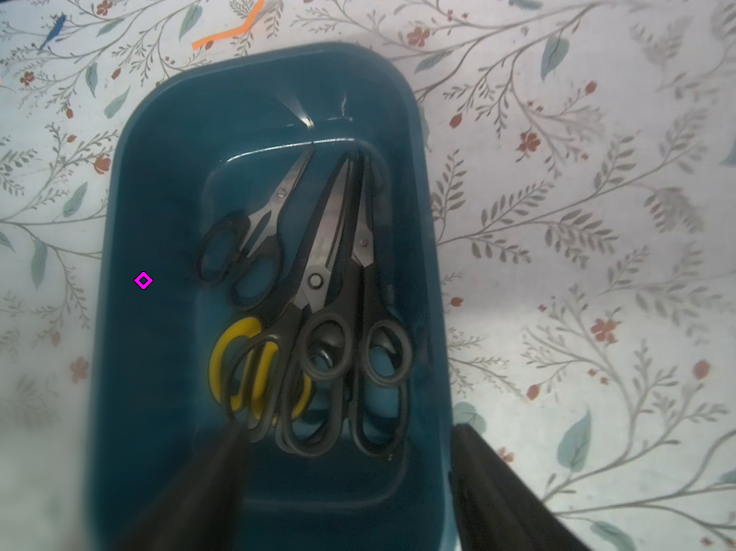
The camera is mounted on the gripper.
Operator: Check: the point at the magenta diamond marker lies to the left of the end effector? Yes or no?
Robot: yes
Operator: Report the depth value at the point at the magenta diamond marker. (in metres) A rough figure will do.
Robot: 0.19 metres
